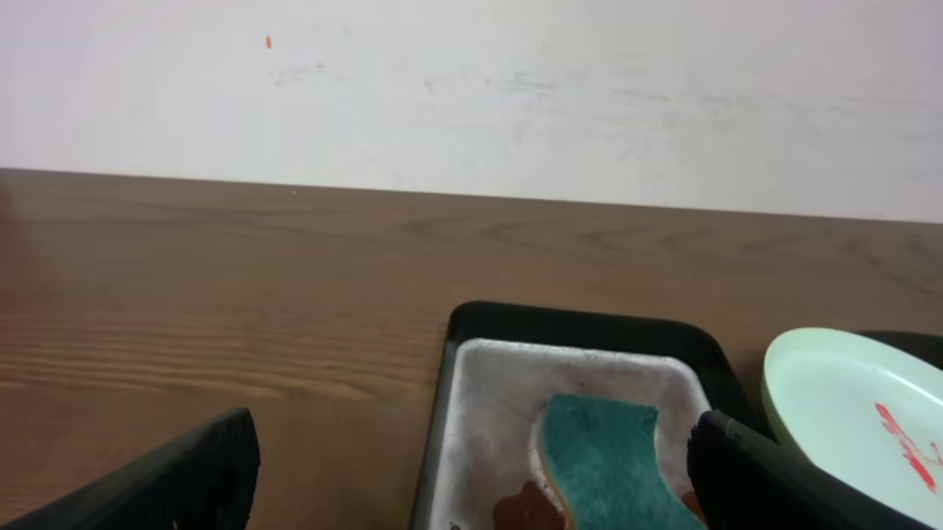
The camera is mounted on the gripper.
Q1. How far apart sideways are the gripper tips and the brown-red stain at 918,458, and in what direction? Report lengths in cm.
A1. Right: 27.0 centimeters.

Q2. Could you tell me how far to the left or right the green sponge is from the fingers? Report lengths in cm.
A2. Right: 6.8 centimeters.

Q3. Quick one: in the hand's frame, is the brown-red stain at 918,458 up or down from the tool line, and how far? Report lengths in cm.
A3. Down: 16.0 centimeters.

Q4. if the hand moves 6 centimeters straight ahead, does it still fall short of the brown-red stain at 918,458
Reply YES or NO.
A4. YES.

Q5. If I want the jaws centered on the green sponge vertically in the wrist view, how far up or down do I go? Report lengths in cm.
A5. Down: 13.3 centimeters.

